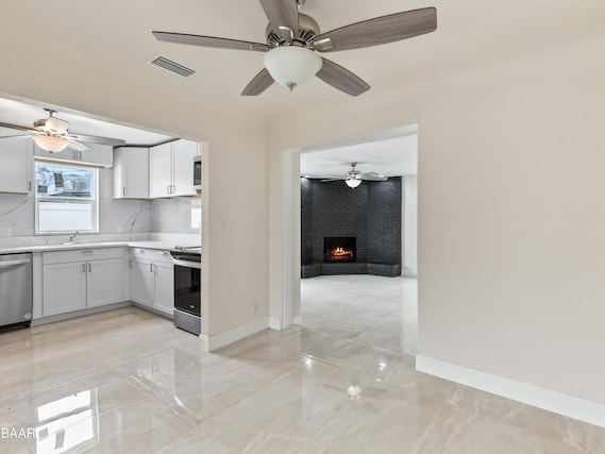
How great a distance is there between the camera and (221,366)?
9.09 ft

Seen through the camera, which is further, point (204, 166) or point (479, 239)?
point (204, 166)

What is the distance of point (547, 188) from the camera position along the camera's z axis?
2242 millimetres

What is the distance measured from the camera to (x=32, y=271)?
366cm

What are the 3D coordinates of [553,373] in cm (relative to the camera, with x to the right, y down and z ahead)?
(166, 98, 222)

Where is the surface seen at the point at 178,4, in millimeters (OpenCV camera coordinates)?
(-655, -1166, 1667)

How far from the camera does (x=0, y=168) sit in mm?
3718

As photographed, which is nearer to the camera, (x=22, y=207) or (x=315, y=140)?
(x=315, y=140)

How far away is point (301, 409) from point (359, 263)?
19.8 feet

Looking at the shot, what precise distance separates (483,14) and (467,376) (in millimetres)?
2426

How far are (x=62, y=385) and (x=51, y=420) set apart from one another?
19.5 inches

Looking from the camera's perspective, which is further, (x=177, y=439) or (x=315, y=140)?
(x=315, y=140)

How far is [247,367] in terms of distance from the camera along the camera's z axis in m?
2.76

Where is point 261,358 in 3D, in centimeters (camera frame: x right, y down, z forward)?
(-38, 120, 293)

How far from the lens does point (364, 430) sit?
195cm

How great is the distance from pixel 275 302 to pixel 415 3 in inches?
119

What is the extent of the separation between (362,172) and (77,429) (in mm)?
6315

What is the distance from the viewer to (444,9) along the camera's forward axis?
1.75m

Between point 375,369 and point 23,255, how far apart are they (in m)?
4.01

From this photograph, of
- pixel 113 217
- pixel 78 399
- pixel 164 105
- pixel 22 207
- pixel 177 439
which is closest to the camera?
pixel 177 439

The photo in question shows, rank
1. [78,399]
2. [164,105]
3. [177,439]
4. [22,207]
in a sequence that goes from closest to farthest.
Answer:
1. [177,439]
2. [78,399]
3. [164,105]
4. [22,207]

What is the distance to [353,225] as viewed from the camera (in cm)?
814

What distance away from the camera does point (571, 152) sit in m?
2.16
